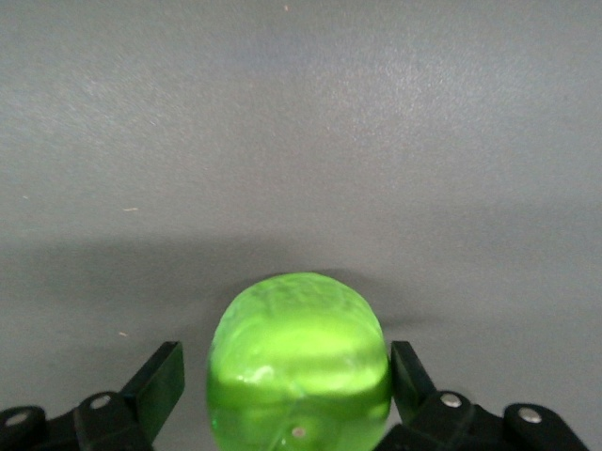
Is the camera closer to the apple near x=296, y=349 than to pixel x=127, y=190? -> yes
